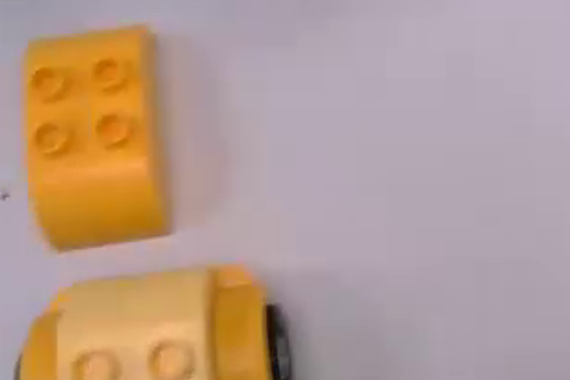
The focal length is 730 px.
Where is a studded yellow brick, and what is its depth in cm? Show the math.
Position in the image: (92, 127)
Edge pixels: (84, 34), (101, 242)
Apparent span = √((101 − 84)² + (242 − 34)²) = 209 px
True span ≈ 5.7 cm
Depth = focal length × true span ÷ apparent span = 730 × 5.7 ÷ 209 = 19.9 cm
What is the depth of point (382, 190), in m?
0.207
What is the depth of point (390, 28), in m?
0.221
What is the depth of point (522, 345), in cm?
19.4
